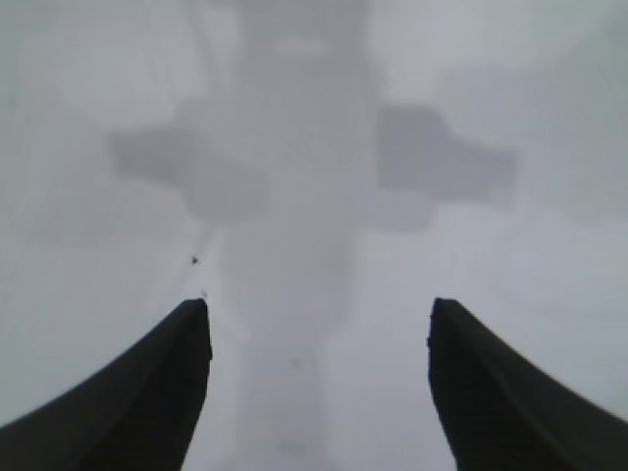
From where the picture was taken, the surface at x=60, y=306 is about 271 millimeters away.
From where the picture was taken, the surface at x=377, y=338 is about 253 millimeters away.
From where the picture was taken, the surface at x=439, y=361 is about 115 millimeters away.
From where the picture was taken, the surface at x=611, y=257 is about 220 millimeters away.
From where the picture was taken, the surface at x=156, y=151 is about 227 millimeters away.
